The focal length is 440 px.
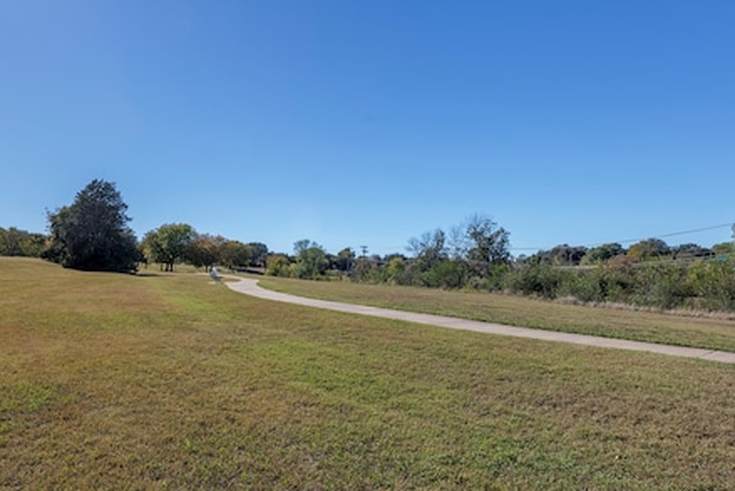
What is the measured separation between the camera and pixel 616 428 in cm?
416

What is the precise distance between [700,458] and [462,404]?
7.07ft

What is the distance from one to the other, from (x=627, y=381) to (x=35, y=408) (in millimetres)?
6941

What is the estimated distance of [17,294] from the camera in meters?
15.7

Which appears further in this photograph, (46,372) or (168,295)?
(168,295)

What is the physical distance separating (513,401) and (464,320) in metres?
6.35

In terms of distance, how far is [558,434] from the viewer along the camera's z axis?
13.2 feet

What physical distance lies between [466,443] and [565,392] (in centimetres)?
200

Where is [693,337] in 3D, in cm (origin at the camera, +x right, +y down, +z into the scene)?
(680, 196, 894)

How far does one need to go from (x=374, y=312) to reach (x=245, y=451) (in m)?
9.42

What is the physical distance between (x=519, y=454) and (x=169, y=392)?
3942 millimetres

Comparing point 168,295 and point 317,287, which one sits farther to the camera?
point 317,287

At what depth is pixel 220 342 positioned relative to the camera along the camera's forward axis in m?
7.98

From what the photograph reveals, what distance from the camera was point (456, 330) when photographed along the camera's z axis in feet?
30.9

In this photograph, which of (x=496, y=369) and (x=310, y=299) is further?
(x=310, y=299)

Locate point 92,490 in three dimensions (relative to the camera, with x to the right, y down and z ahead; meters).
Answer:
(-1.93, 1.74, 2.98)

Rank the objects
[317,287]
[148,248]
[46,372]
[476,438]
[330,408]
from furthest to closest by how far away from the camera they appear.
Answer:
[148,248]
[317,287]
[46,372]
[330,408]
[476,438]

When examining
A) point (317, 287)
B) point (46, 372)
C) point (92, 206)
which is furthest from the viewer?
point (92, 206)

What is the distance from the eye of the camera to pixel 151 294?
17828mm

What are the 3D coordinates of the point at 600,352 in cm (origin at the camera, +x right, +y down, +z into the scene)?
(394, 185, 725)

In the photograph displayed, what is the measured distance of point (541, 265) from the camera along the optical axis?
28.8 metres

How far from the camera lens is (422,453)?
143 inches

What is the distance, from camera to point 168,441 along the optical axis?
12.4ft
